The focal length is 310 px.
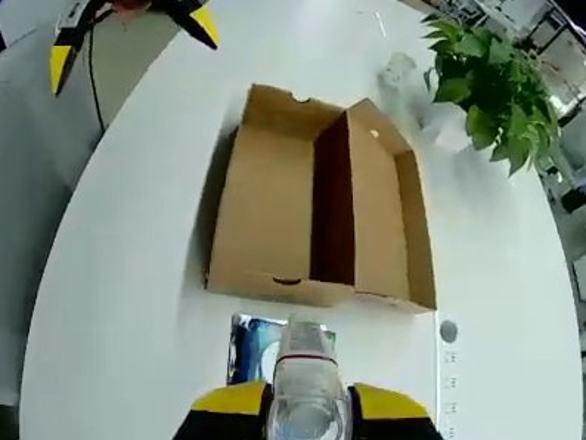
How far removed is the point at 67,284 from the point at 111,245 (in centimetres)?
7.8

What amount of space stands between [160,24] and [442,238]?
7.767 ft

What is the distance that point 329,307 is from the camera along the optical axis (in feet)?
1.304

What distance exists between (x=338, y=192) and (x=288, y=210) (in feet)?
0.250

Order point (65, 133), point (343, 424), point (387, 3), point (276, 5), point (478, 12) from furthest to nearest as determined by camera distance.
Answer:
1. point (478, 12)
2. point (387, 3)
3. point (276, 5)
4. point (65, 133)
5. point (343, 424)

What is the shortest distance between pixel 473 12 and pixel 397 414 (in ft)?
21.065

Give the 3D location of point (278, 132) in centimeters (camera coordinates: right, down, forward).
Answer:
(-2.6, -14.8, 51.1)

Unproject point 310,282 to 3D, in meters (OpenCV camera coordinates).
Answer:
(0.017, 0.062, 0.304)

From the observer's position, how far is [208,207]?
0.412m

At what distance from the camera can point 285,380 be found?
106mm

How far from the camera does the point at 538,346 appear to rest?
1.607 ft

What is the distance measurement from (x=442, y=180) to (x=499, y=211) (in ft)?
0.651

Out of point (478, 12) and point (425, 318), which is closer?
point (425, 318)

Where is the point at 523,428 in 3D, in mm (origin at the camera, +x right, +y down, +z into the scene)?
(454, 410, 384)

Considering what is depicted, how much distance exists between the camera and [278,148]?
0.497m

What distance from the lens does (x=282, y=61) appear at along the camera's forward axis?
0.632 meters

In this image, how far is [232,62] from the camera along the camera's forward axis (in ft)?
1.902

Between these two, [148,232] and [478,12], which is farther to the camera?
[478,12]

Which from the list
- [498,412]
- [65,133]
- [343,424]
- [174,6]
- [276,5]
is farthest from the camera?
[276,5]

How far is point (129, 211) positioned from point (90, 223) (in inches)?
2.22

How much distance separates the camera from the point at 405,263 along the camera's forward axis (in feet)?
1.492

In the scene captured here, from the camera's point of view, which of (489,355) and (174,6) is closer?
(174,6)

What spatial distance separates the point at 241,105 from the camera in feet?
1.715
